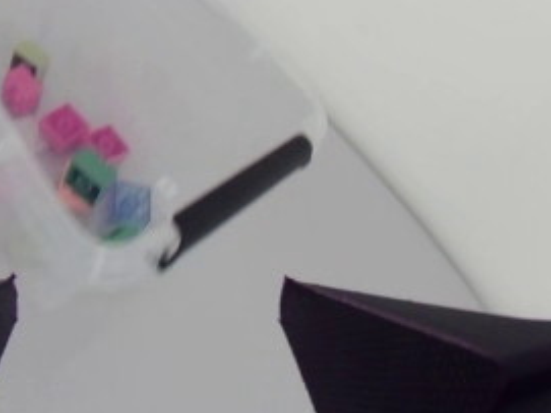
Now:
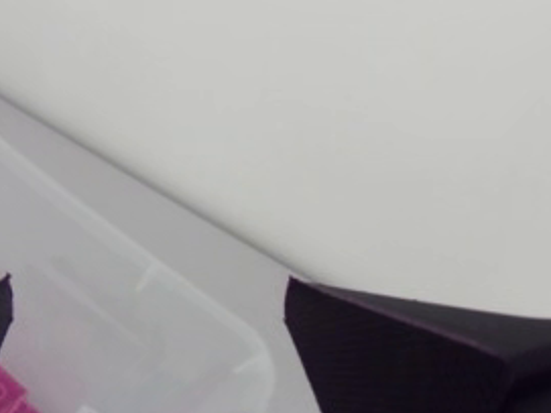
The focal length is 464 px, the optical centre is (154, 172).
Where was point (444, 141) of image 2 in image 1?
[488, 64]
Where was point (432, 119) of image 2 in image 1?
[482, 43]
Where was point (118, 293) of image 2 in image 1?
[235, 62]
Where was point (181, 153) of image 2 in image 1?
[277, 17]
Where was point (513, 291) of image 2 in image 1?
[518, 218]
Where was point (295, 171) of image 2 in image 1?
[366, 54]
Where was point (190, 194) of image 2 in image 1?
[276, 52]
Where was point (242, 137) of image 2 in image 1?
[330, 15]
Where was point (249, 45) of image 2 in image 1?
out of view
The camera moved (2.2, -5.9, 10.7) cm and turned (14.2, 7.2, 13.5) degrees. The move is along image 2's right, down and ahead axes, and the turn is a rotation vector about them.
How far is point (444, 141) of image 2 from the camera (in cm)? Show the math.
Match in image 1: (488, 64)
Lens distortion: too large to triangulate
Estimated depth ≈ 36.4 cm
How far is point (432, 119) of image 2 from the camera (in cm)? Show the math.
Match in image 1: (482, 43)
Lens distortion: too large to triangulate
Estimated depth ≈ 36.1 cm
